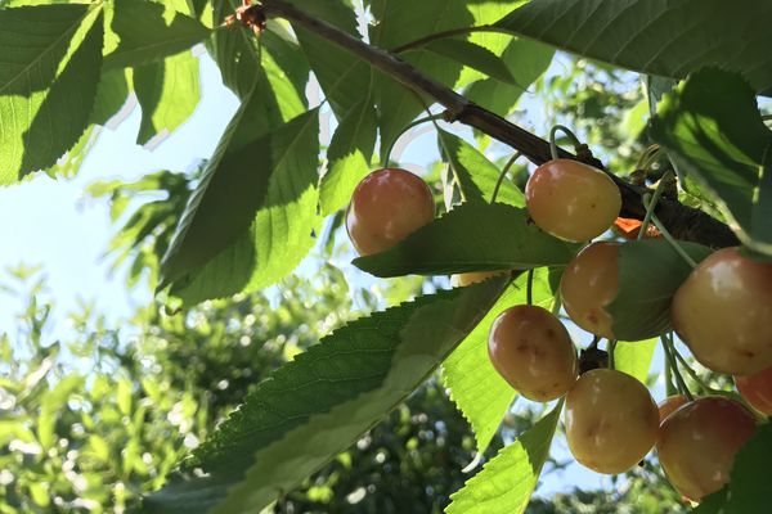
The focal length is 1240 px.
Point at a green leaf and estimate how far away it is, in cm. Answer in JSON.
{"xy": [472, 246], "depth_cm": 28.9}
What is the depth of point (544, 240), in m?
0.296
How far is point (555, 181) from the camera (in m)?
0.286
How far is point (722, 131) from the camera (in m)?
0.256
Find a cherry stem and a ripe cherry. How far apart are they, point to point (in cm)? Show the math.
Cherry stem: pixel (668, 235), depth ≈ 26.0 cm
Ripe cherry: pixel (703, 443), depth ≈ 27.2 cm
Offset in the image plane ≈ 4.7 cm
Depth offset = 27.2 − 26.0 = 1.2 cm
Straight-line distance = √(offset in the image plane² + depth offset²) = √(4.7² + 1.2²) = 4.9 cm
